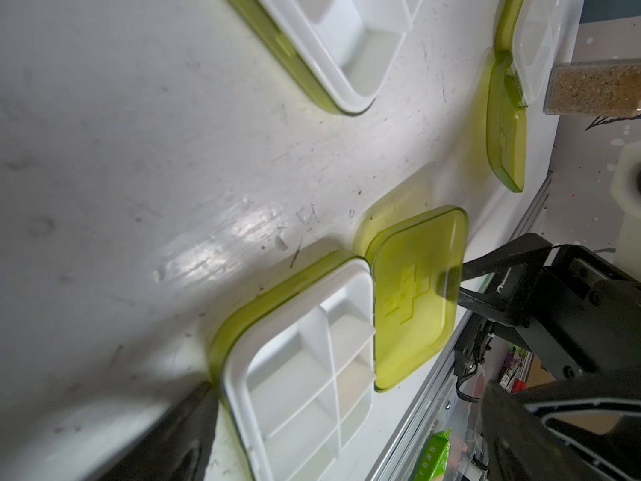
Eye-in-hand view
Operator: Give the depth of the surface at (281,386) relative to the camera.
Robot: 11.0 cm or so.
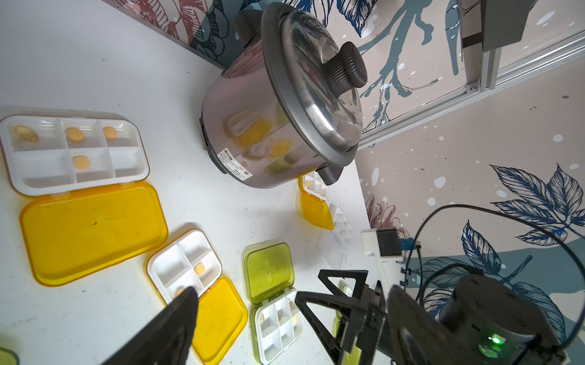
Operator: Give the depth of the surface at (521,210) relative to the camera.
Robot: 50.4 cm or so.
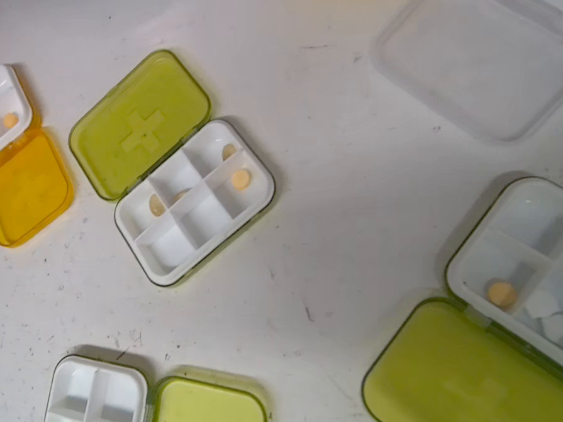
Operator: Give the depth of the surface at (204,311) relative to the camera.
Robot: 25.8 cm or so.
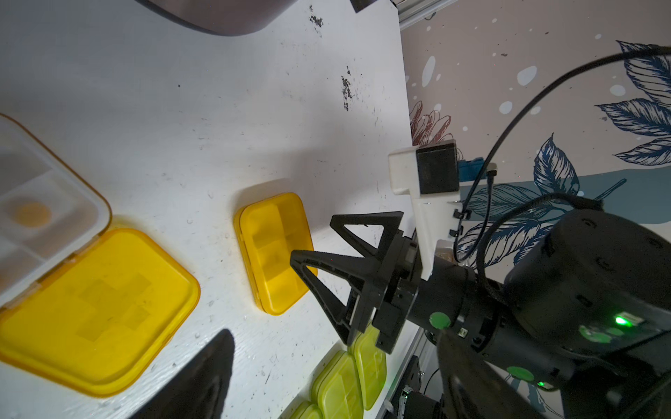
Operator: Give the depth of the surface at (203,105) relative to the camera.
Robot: 18.8 cm or so.
